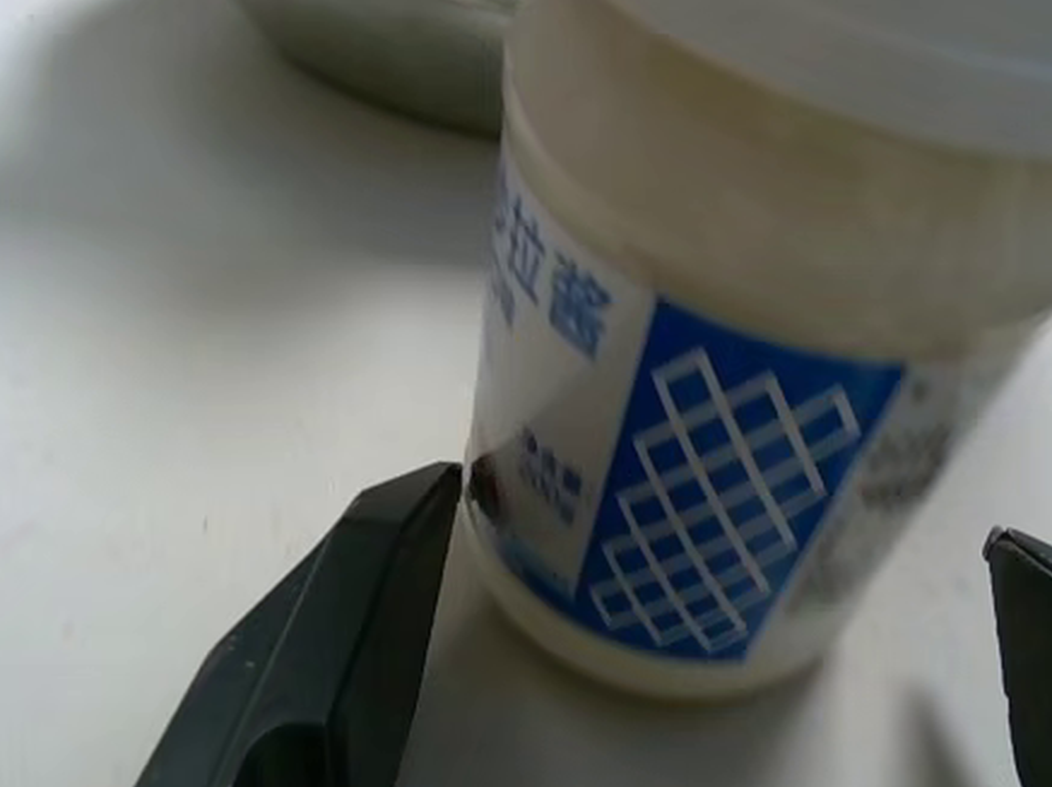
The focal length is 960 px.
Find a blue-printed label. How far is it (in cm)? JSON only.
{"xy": [699, 482], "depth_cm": 8.8}
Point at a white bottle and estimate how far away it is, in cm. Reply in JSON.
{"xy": [826, 119], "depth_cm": 6.6}
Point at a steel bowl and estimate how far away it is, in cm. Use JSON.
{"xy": [405, 34], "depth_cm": 17.9}
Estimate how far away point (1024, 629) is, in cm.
10.2
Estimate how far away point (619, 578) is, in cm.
10.1
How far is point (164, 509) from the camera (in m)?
0.13
